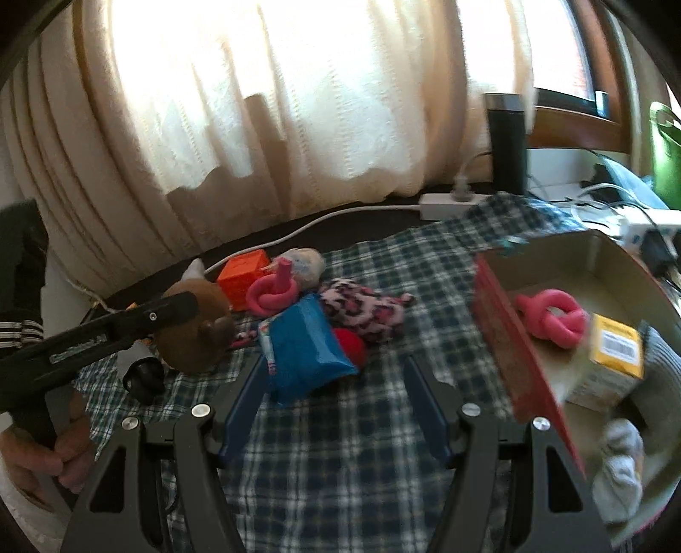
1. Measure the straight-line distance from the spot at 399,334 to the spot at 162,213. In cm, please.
They're about 50.3 centimeters apart.
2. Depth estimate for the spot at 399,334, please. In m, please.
Estimated at 0.223 meters.
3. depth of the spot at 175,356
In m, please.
Close to 0.165 meters.
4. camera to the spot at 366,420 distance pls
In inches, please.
I'd estimate 6.7 inches.
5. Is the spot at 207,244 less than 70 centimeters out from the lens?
Yes
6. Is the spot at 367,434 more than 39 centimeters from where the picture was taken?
No
